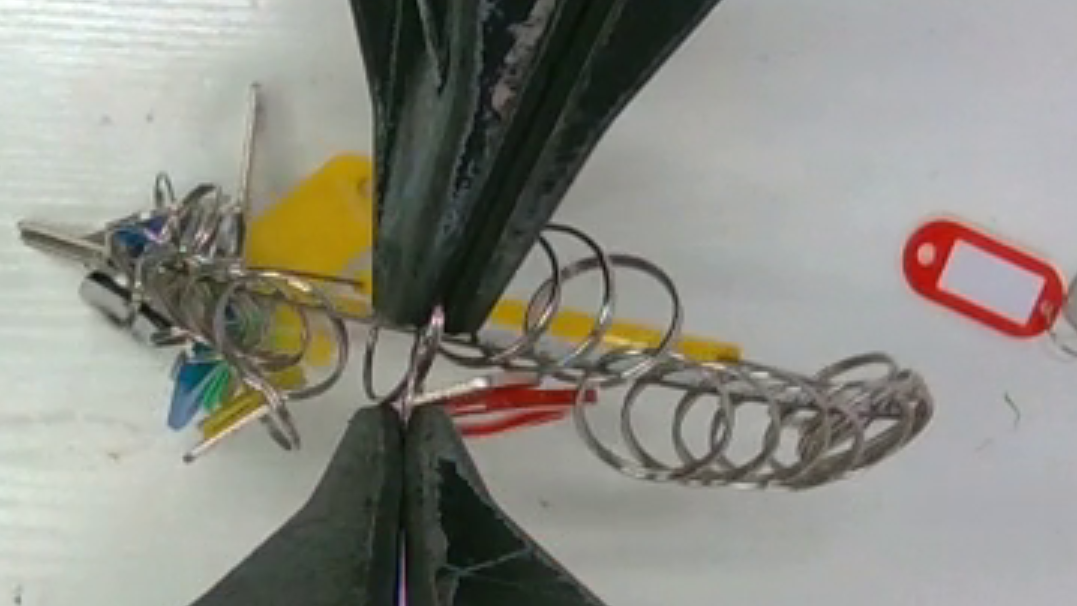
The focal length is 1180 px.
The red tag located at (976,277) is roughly 2.1 cm across.
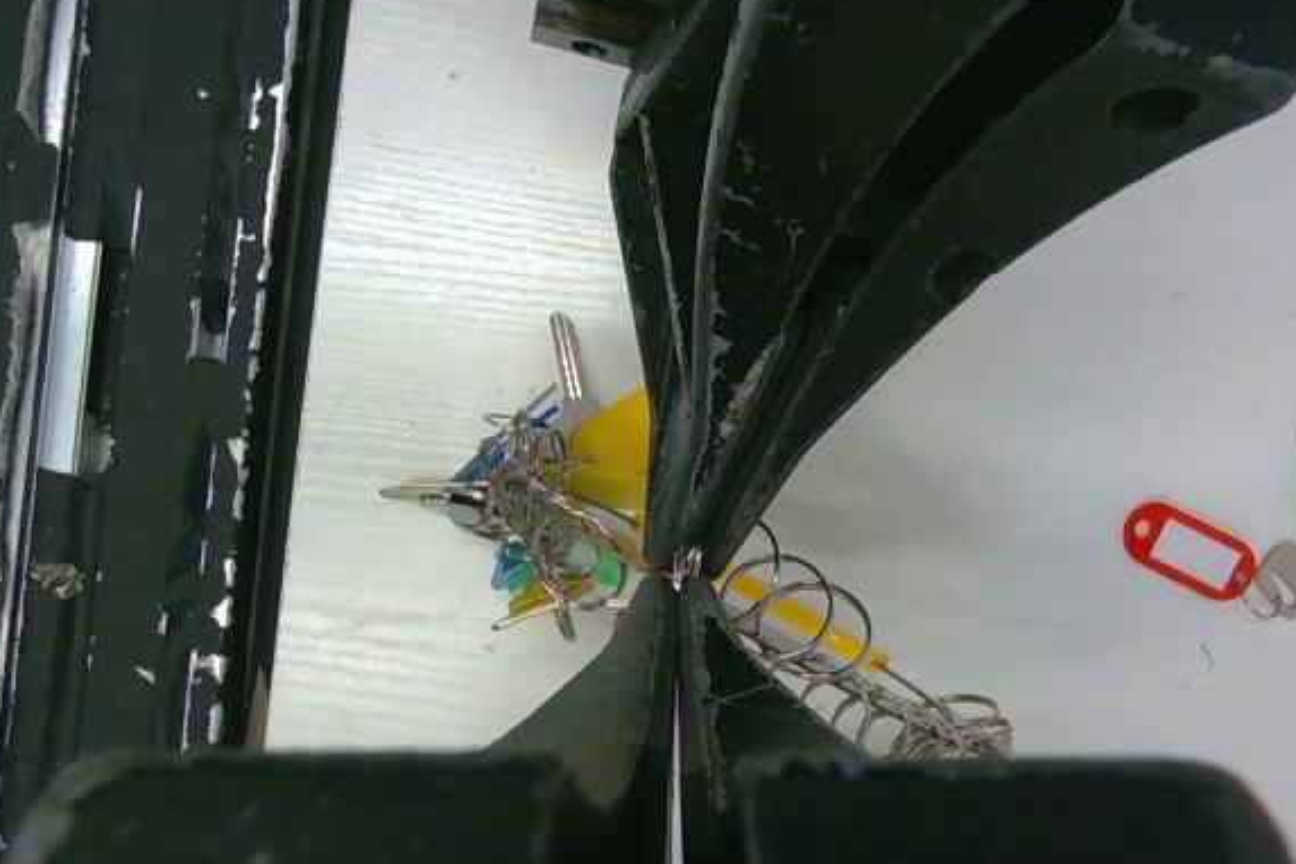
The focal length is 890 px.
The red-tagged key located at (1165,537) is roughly 2.1 cm across.
